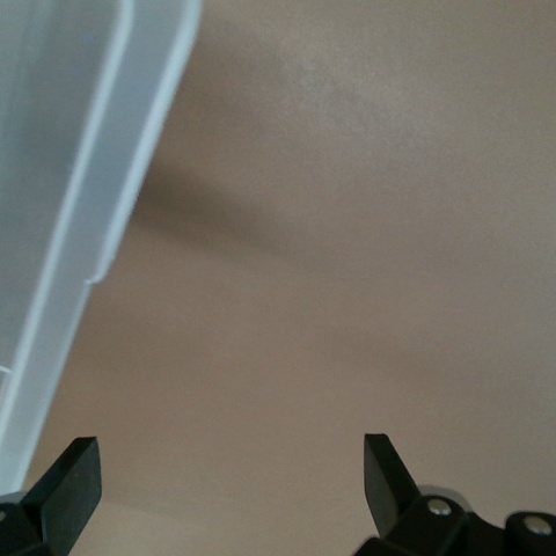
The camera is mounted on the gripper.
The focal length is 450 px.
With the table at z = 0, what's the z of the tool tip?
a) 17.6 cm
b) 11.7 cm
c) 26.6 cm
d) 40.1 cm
a
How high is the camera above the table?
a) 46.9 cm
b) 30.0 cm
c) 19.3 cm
b
